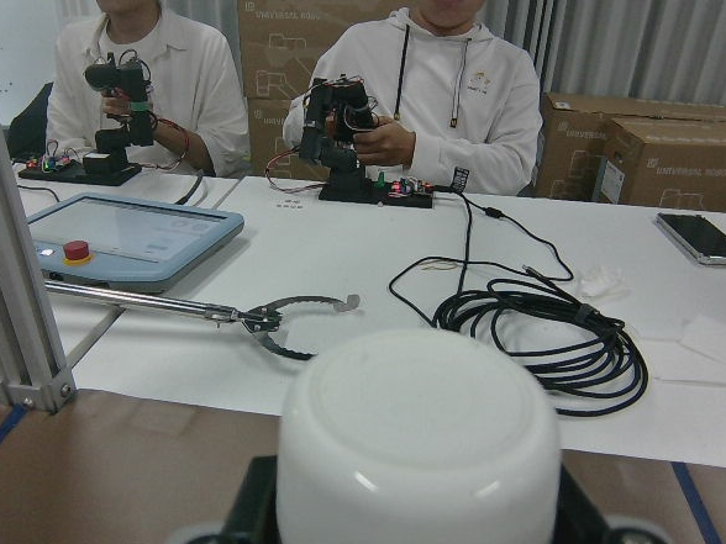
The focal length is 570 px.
What's the distance from my viewpoint to the point at (601, 83)? Tell me briefly.

I'd estimate 2.971 m.

Who's farther from the camera here, the point at (477, 222) or the point at (178, 301)? Tell me briefly.

The farther one is the point at (477, 222).

At what distance from the camera does the point at (245, 33) appear? Tell me briefly.

2.590 m, roughly.

between the point at (567, 518) and the point at (82, 231) which is further from camera
Tell me briefly.

The point at (82, 231) is further.

Guess how far the point at (608, 327) is from the lens. Tell me briefly.

Around 0.659 m.

